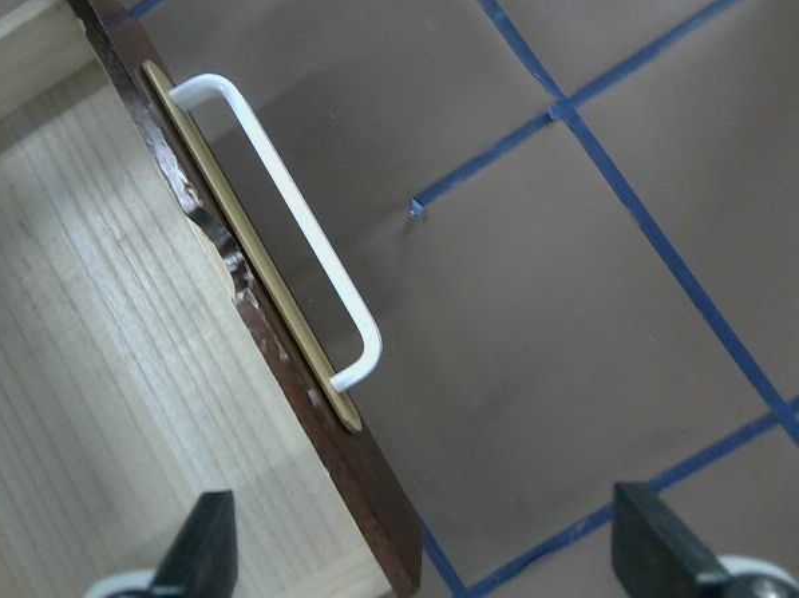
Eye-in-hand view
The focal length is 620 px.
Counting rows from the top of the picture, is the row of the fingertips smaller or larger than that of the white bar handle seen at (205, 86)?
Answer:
larger
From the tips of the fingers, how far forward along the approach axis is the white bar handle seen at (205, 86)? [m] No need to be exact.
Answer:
0.15 meters
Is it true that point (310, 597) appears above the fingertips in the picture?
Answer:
no
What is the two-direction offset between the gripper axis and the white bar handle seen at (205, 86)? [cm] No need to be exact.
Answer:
left by 9 centimeters; up by 14 centimeters
